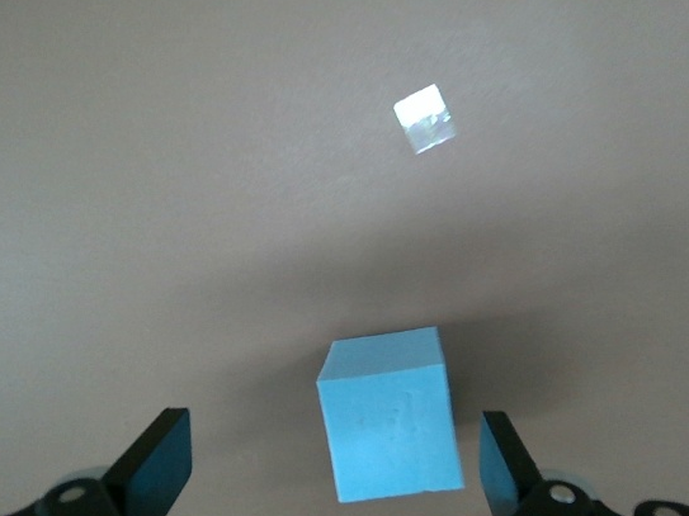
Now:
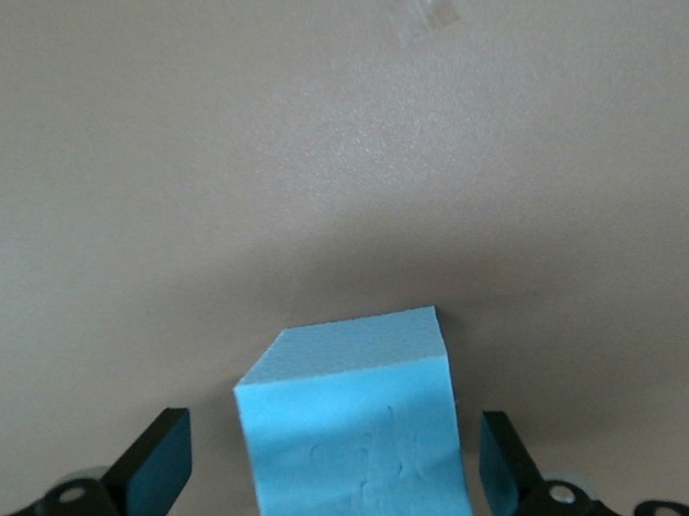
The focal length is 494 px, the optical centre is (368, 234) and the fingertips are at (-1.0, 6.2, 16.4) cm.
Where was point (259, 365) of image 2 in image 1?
[326, 366]
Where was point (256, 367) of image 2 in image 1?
[325, 367]
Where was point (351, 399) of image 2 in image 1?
[385, 389]
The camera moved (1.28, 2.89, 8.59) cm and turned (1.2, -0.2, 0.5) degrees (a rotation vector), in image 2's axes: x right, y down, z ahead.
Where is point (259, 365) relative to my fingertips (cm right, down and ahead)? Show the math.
Same point in image 1: (326, 366)
Lens distortion: small
Without the rotation = (326, 366) rotated by (-1.2, 0.2, -0.5) degrees = (329, 377)
Shift in x = 329 - 259 = 70 px
Pixels from centre = 329 - 368 = -39 px
Depth = (focal length * move right - pixels from centre * move ahead) / shift = (494 * 1.28 - (-39) * 8.59) / 70 = (632.32 - (-335.01)) / 70 = 967.33 / 70 = 13.8 cm
Right of the camera = (x - centre x) * depth / focal length = (259 - 368) * 13.8 / 494 = -3.0 cm
Down from the camera = (y - centre y) * depth / focal length = (365 - 234) * 13.8 / 494 = 3.7 cm
Offset = (right, down, depth) - fingertips = (-3.0, 3.7, 13.8) - (-1.0, 6.2, 16.4) = (-2.0, -2.5, -2.6) cm
Between the fingers? no
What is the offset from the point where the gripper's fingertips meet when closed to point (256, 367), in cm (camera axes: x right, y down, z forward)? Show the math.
Same point in image 1: (325, 367)
Lens distortion: small
Without the rotation = (325, 367) rotated by (-1.2, 0.2, -0.5) degrees = (328, 378)
Shift in x = 328 - 256 = 72 px
Pixels from centre = 328 - 368 = -40 px
Depth = (focal length * move right - pixels from centre * move ahead) / shift = (494 * 1.28 - (-40) * 8.59) / 72 = (632.32 - (-343.6)) / 72 = 975.92 / 72 = 13.6 cm
Right of the camera = (x - centre x) * depth / focal length = (256 - 368) * 13.6 / 494 = -3.1 cm
Down from the camera = (y - centre y) * depth / focal length = (367 - 234) * 13.6 / 494 = 3.7 cm
Offset = (right, down, depth) - fingertips = (-3.1, 3.7, 13.6) - (-1.0, 6.2, 16.4) = (-2.1, -2.5, -2.8) cm
Between the fingers? no
